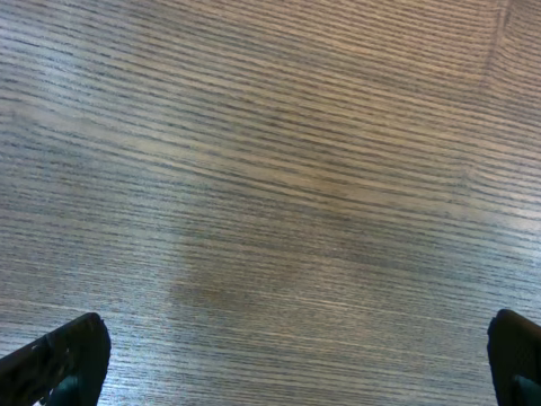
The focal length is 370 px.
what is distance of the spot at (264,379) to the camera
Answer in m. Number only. 0.141
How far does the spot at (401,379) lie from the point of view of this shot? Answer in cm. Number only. 14.2
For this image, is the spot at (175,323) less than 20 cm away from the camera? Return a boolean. True
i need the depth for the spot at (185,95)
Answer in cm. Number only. 13.5
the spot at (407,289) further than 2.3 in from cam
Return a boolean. True
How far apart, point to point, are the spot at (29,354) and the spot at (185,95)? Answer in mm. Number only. 93
